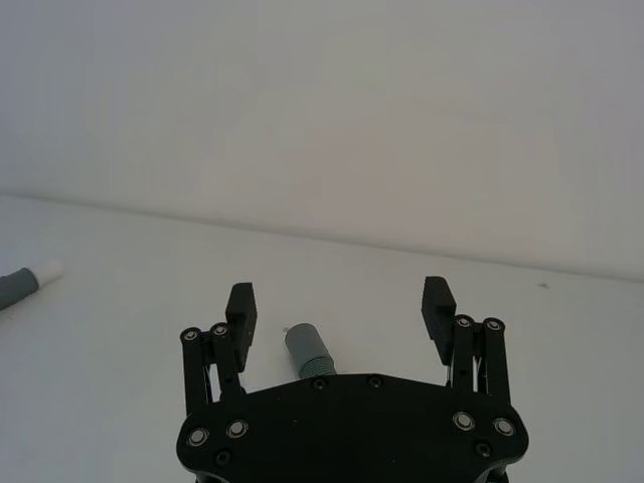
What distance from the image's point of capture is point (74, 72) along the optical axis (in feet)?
1.456

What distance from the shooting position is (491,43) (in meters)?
0.311

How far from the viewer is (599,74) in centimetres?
30.0

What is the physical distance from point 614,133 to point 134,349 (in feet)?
1.401

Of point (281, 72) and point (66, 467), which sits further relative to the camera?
point (281, 72)

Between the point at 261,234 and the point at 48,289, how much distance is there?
22.1 cm

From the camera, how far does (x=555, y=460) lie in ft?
0.812

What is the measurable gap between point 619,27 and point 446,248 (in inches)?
9.02

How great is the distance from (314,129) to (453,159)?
138mm

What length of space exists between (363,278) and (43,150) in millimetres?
457

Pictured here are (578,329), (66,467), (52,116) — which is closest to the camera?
(66,467)

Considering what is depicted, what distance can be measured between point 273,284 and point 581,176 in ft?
0.971

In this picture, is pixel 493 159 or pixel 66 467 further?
pixel 493 159

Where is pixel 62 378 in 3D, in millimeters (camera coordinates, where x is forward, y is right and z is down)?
(298, -199, 105)

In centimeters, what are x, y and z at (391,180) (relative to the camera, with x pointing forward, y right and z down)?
(40.0, 6.8, -6.1)

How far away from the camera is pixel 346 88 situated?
365mm

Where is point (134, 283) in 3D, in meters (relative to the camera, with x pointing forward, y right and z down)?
(0.395, -0.190, 0.042)

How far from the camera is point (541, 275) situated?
39.7cm

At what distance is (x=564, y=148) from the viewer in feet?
1.086

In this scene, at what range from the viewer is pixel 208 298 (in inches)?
14.90

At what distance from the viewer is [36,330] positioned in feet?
1.111

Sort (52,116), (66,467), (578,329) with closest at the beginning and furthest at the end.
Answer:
(66,467)
(578,329)
(52,116)

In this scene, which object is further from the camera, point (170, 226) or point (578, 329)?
point (170, 226)
